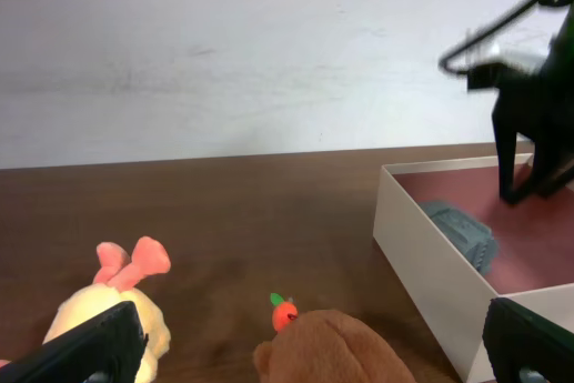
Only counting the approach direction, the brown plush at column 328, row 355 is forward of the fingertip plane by 6 centimeters.
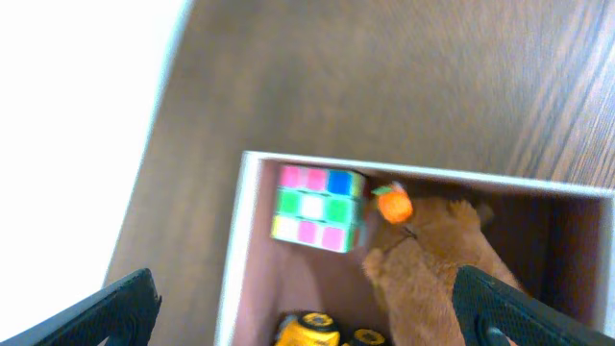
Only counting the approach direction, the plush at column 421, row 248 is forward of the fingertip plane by 6 centimeters.
